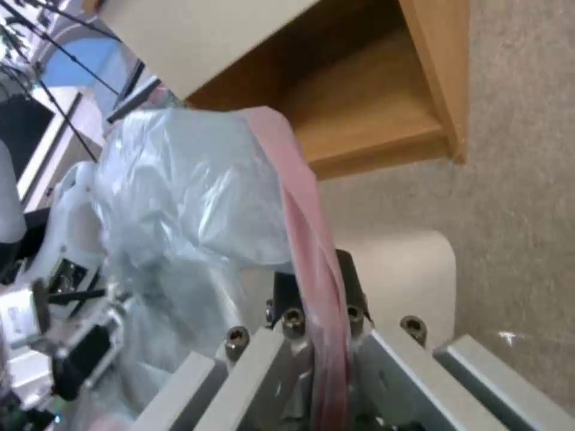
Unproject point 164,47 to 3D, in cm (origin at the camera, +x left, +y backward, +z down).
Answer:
(18.4, -43.5, -18.7)

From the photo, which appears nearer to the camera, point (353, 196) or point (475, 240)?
point (475, 240)

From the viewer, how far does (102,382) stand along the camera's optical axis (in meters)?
0.26

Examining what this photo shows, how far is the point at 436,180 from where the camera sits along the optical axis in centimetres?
46.8

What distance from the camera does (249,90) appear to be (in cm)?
64.5

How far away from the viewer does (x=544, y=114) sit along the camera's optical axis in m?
0.41

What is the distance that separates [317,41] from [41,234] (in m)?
1.24

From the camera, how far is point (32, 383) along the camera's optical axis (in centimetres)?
25.0

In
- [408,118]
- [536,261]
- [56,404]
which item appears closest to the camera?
[56,404]

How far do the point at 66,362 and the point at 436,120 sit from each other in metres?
0.49

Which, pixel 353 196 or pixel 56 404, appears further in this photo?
pixel 353 196

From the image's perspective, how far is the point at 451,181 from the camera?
17.84 inches

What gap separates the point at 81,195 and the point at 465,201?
4.590 feet

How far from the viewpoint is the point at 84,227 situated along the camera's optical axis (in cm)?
120.6

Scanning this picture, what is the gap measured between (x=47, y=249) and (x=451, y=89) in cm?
140.4

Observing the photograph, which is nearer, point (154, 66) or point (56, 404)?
point (56, 404)

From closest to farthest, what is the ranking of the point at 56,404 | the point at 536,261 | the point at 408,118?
the point at 56,404
the point at 536,261
the point at 408,118

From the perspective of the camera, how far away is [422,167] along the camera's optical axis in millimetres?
492

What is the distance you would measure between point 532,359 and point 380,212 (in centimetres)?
25.4

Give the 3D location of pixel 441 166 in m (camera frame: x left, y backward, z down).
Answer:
(-0.251, -0.472, -0.058)

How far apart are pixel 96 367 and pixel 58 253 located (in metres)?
1.13

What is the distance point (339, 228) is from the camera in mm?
559

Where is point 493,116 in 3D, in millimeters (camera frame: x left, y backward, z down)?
(-320, -450, -114)
